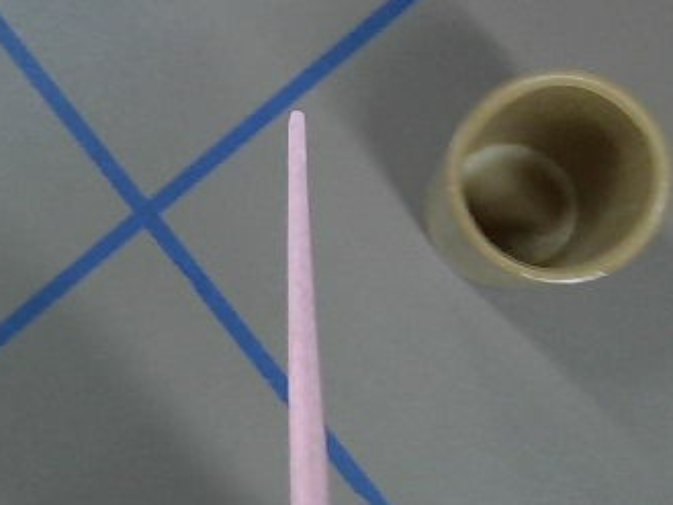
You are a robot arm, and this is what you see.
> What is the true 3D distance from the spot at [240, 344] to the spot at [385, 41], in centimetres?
Roughly 17.5 cm.
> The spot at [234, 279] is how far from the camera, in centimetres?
Roughly 49.3 cm.
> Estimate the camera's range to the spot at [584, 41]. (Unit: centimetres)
Roughly 49.5 cm.
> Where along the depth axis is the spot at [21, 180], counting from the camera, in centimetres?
Roughly 49.6 cm.
